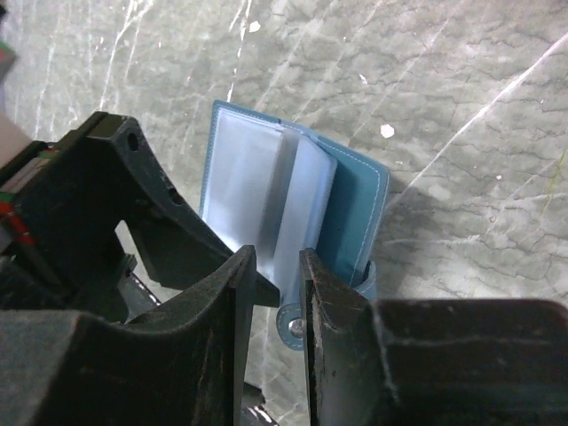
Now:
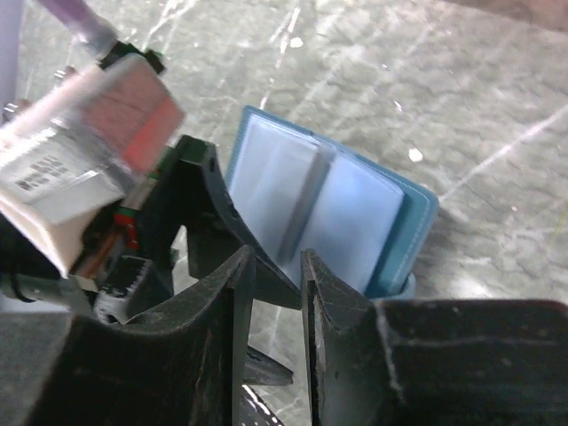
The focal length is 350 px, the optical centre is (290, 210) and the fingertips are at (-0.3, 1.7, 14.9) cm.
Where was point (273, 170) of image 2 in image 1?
[243, 164]
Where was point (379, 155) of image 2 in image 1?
[349, 136]
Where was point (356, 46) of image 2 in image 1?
[314, 21]
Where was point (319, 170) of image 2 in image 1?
[288, 158]
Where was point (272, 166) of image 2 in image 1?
[242, 159]
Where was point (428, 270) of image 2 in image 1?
[413, 255]
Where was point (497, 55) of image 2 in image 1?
[462, 6]
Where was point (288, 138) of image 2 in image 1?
[254, 128]
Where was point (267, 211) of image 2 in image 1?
[241, 207]
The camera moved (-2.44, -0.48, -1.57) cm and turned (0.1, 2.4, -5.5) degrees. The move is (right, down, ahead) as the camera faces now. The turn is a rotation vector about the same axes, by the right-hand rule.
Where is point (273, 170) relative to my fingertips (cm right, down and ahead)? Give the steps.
In image 1: (243, 164)
Lens distortion: small
Corrected for the turn = (243, 164) rotated by (-0.1, -2.4, 5.5) degrees = (233, 159)
Disparity in x = 233 − 273 = -40 px
Pixels from centre = 233 − 290 = -57 px
Depth = (focal length × move right − pixels from centre × move ahead) ÷ disparity = (350 × (-2.44) − (-57) × (-1.57)) ÷ (-40) = (-854 − 89.49) ÷ (-40) = -943.49 ÷ (-40) = 23.6 cm
Right of the camera = (x − centre x) × depth ÷ focal length = (273 − 290) × 23.6 ÷ 350 = -1.1 cm
Down from the camera = (y − centre y) × depth ÷ focal length = (170 − 210) × 23.6 ÷ 350 = -2.7 cm
Offset = (right, down, depth) − fingertips = (-1.1, -2.7, 23.6) − (-0.3, 1.7, 14.9) = (-0.8, -4.4, 8.7) cm
Would the fingertips close on that exact spot? no
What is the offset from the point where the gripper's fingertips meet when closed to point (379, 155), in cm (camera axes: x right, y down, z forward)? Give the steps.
In image 1: (349, 136)
Lens distortion: small
Corrected for the turn = (349, 136) rotated by (-0.1, -2.4, 5.5) degrees = (341, 142)
Disparity in x = 341 − 379 = -38 px
Pixels from centre = 341 − 290 = 51 px
Depth = (focal length × move right − pixels from centre × move ahead) ÷ disparity = (350 × (-2.44) − 51 × (-1.57)) ÷ (-38) = (-854 − (-80.07)) ÷ (-38) = -773.93 ÷ (-38) = 20.4 cm
Right of the camera = (x − centre x) × depth ÷ focal length = (379 − 290) × 20.4 ÷ 350 = 5.2 cm
Down from the camera = (y − centre y) × depth ÷ focal length = (155 − 210) × 20.4 ÷ 350 = -3.2 cm
Offset = (right, down, depth) − fingertips = (5.2, -3.2, 20.4) − (-0.3, 1.7, 14.9) = (5.5, -4.9, 5.5) cm
Would the fingertips close on that exact spot? no
